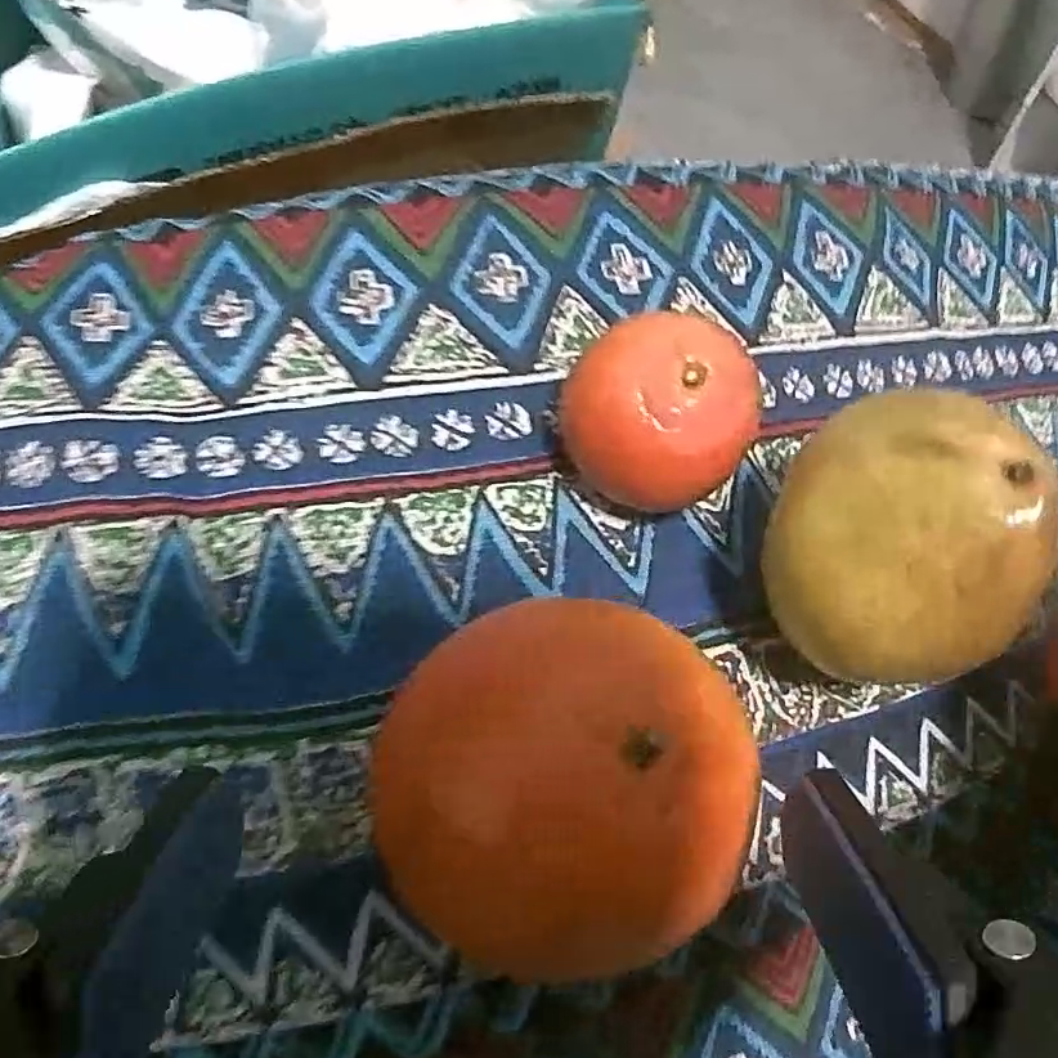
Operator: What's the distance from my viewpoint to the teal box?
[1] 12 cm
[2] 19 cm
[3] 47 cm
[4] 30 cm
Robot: 4
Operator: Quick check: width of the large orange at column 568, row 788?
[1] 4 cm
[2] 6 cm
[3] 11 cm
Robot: 2
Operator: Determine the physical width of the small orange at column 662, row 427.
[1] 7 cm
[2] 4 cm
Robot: 2
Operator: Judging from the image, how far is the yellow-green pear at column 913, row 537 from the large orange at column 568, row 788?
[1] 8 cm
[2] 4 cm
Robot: 1
